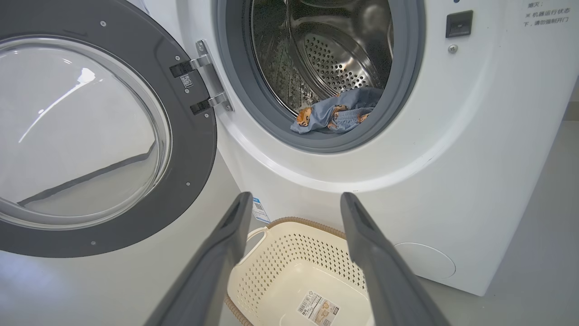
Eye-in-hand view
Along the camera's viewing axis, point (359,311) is 413 mm out.
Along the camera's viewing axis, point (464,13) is 187 mm out.
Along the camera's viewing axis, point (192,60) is 379 mm out.
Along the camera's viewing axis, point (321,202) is 441 mm out.
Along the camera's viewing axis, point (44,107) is 278 mm out.
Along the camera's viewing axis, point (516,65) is 177 mm out.
